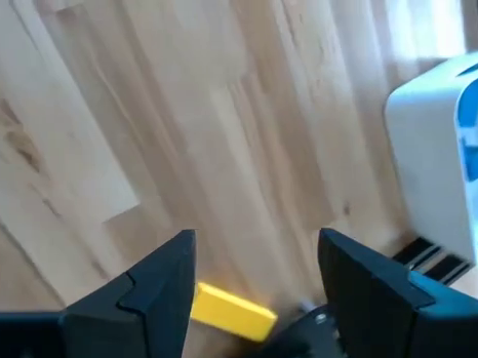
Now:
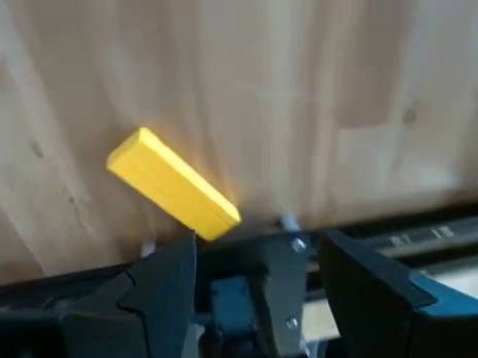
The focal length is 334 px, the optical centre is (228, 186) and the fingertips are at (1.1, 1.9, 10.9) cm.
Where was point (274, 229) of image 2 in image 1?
[299, 314]
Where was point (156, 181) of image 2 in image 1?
[217, 311]
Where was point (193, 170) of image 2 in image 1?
[235, 297]
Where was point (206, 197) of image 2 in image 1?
[248, 310]
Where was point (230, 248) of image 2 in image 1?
[277, 341]
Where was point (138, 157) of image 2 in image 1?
[202, 301]
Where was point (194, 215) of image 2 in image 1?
[245, 326]
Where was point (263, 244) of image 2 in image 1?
[297, 328]
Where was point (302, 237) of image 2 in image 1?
[320, 312]
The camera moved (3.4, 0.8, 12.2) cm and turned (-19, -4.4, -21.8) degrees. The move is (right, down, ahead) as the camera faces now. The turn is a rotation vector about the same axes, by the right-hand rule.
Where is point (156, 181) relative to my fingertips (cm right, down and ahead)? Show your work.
Match in image 1: (217, 311)
Lens distortion: small
With the camera's turn undone = (217, 311) rotated by (19, 4.4, 21.8) degrees = (220, 190)
Disparity in x = 220 - 156 = 64 px
Pixels from centre = 220 - 228 = -8 px
Depth = (focal length * move right - pixels from centre * move ahead) / disparity = (334 * 3.4 - (-8) * 12.2) / 64 = (1135.6 - (-97.6)) / 64 = 1233.2 / 64 = 19.3 cm
Right of the camera = (x - centre x) * depth / focal length = (156 - 228) * 19.3 / 334 = -4.2 cm
Down from the camera = (y - centre y) * depth / focal length = (181 - 186) * 19.3 / 334 = -0.3 cm
From the fingertips = (right, down, depth) - fingertips = (-4.2, -0.3, 19.3) - (1.1, 1.9, 10.9) = (-5.3, -2.2, 8.4) cm
Between the fingers? no
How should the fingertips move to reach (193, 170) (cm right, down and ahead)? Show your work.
Match in image 1: (235, 297)
Lens distortion: small
With the camera's turn undone = (235, 297) rotated by (19, 4.4, 21.8) degrees = (240, 185)
Disparity in x = 240 - 193 = 47 px
Pixels from centre = 240 - 228 = 12 px
Depth = (focal length * move right - pixels from centre * move ahead) / disparity = (334 * 3.4 - 12 * 12.2) / 47 = (1135.6 - 146.4) / 47 = 989.2 / 47 = 21.0 cm
Right of the camera = (x - centre x) * depth / focal length = (193 - 228) * 21.0 / 334 = -2.2 cm
Down from the camera = (y - centre y) * depth / focal length = (170 - 186) * 21.0 / 334 = -1.0 cm
From the fingertips = (right, down, depth) - fingertips = (-2.2, -1.0, 21.0) - (1.1, 1.9, 10.9) = (-3.3, -2.9, 10.1) cm
Between the fingers? no
